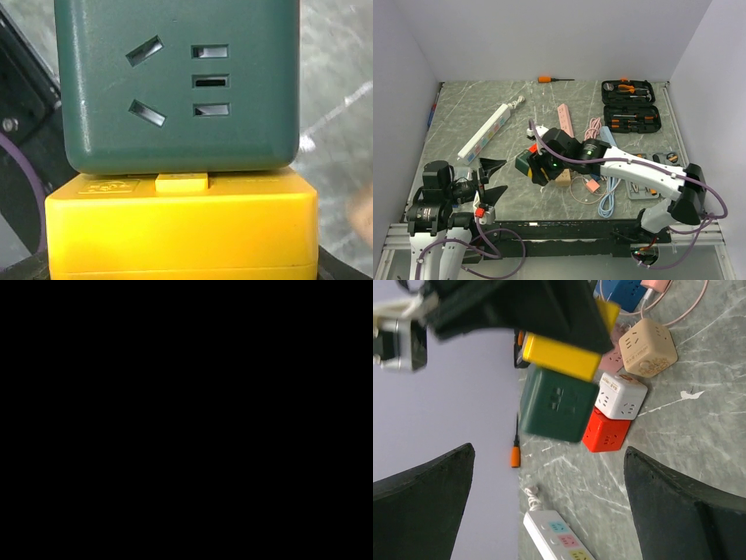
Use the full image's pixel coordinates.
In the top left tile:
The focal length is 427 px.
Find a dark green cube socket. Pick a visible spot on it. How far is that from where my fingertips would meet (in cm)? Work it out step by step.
Where the fingertips would meet: pixel (193, 229), depth ≈ 14.9 cm
Dark green cube socket: pixel (179, 80), depth ≈ 9.2 cm
Forward = object depth − fingertip depth = 9.2 − 14.9 = -5.7 cm
Right of the fingertips ≈ -0.1 cm
Down from the fingertips ≈ -3.9 cm
Total distance = √(forward² + right² + down²) = √((-5.7)² + (-0.1)² + (-3.9)²) = 6.9 cm
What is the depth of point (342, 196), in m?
0.310
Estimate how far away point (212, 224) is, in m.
0.087
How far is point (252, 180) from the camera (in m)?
0.100
